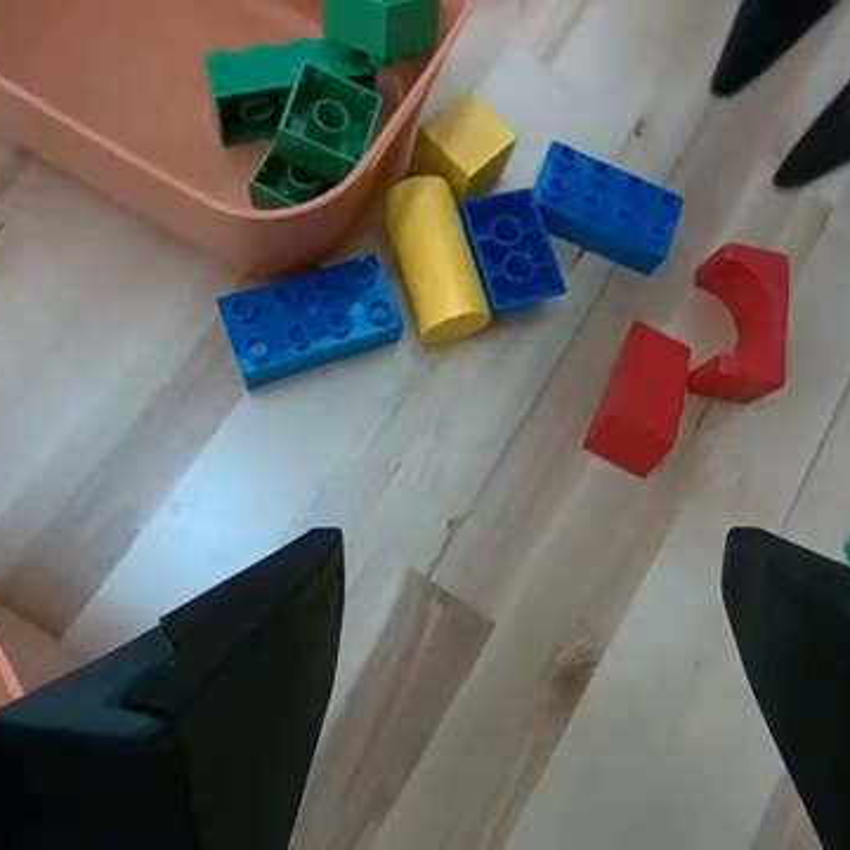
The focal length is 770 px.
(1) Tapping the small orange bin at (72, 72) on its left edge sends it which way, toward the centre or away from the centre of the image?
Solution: toward the centre
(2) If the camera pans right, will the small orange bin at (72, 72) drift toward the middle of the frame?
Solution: no
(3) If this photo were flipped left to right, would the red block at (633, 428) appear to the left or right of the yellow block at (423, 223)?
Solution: left
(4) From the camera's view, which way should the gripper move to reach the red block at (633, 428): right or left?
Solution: right
